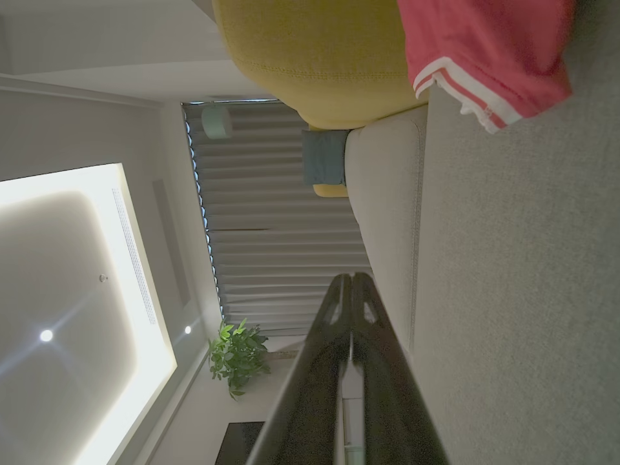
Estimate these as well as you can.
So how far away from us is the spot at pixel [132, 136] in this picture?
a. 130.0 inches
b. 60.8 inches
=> a
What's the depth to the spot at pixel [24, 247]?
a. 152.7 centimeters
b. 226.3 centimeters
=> b
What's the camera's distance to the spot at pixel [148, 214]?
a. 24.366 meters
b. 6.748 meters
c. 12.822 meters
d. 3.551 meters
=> d
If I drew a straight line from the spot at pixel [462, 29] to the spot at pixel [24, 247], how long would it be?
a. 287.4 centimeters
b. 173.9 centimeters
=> a
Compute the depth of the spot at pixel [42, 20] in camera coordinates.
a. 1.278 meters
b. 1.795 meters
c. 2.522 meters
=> b
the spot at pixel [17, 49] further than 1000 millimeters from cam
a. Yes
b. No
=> a
